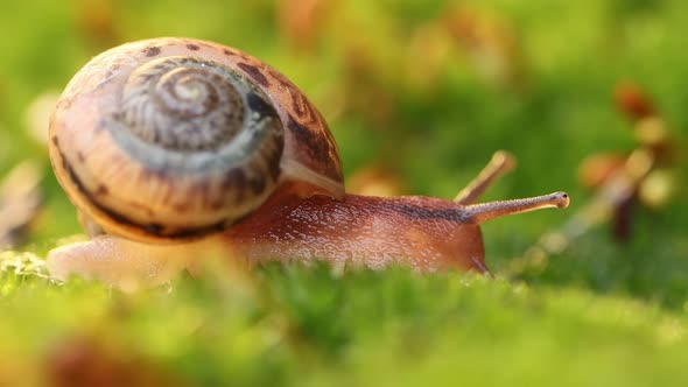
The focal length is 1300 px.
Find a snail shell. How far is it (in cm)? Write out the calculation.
Location: (183, 139)
Opposite edges: (50, 141), (332, 139)
Apparent size = sqrt((332 - 50)**2 + (141 - 139)**2) = 282 px
Physical size ~ 1.8 cm
Distance = focal length * physical size / apparent size = 1300 * 1.8 / 282 = 8.3 cm
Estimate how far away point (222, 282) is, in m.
0.074
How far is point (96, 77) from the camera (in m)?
0.085
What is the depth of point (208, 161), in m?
0.082
